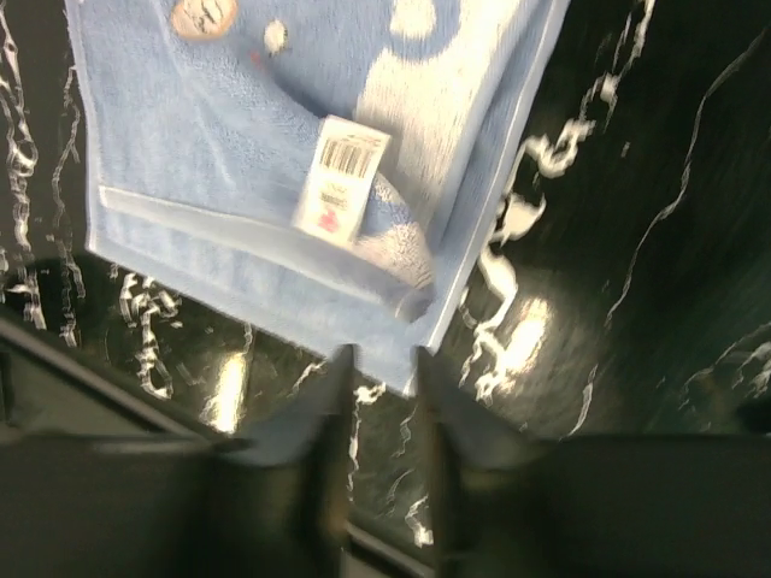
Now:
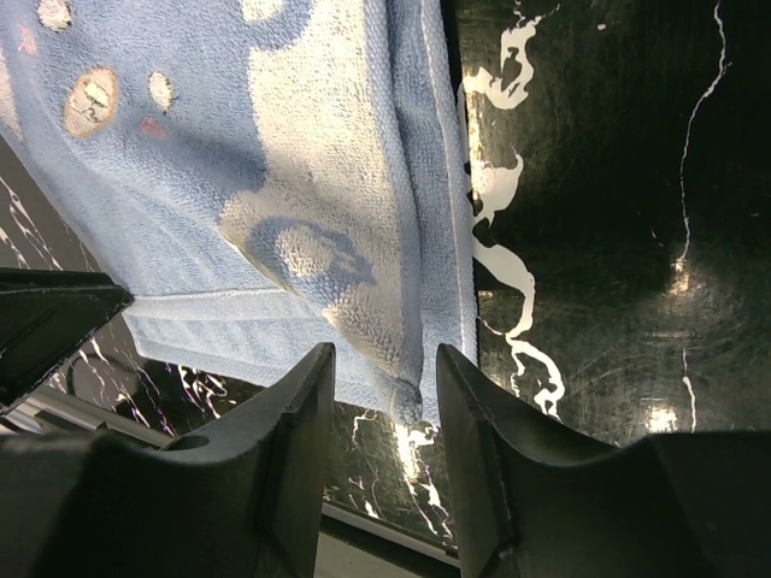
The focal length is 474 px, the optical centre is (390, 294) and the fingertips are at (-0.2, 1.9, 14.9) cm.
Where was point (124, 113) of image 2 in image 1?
[236, 38]
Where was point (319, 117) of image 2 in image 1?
[416, 121]
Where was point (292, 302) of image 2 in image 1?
[306, 248]
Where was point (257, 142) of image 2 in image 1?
[349, 114]
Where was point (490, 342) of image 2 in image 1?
[463, 328]
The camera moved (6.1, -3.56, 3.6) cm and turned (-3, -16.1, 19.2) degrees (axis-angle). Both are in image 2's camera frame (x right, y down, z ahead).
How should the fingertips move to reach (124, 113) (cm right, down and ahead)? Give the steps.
Same point in image 1: (236, 38)
Lens distortion: small
Without the rotation = (236, 38) rotated by (3, 16.1, -19.2) degrees = (295, 66)
Parallax in x = 295 - 124 = 171 px
Pixels from centre = 295 - 390 = -95 px
Depth = (focal length * move right - pixels from centre * move ahead) / parallax = (474 * 6.1 - (-95) * 3.6) / 171 = (2891.4 - (-342)) / 171 = 3233.4 / 171 = 18.9 cm
Right of the camera ~ -10.8 cm
Down from the camera ~ -7.3 cm
From the fingertips = (right, down, depth) - fingertips = (-10.8, -7.3, 18.9) - (-0.2, 1.9, 14.9) = (-10.6, -9.2, 4.0) cm
If I closed now, would that point be between the fingertips? no
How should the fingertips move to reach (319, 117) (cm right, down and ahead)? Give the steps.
Same point in image 1: (416, 121)
Lens distortion: small
Without the rotation = (416, 121) rotated by (3, 16.1, -19.2) degrees = (487, 63)
Parallax in x = 487 - 319 = 168 px
Pixels from centre = 487 - 390 = 97 px
Depth = (focal length * move right - pixels from centre * move ahead) / parallax = (474 * 6.1 - 97 * 3.6) / 168 = (2891.4 - 349.2) / 168 = 2542.2 / 168 = 15.1 cm
Right of the camera = (x - centre x) * depth / focal length = (319 - 390) * 15.1 / 474 = -2.3 cm
Down from the camera = (y - centre y) * depth / focal length = (117 - 294) * 15.1 / 474 = -5.6 cm
From the fingertips = (right, down, depth) - fingertips = (-2.3, -5.6, 15.1) - (-0.2, 1.9, 14.9) = (-2.1, -7.5, 0.2) cm
If I closed now, would that point be between the fingertips? no
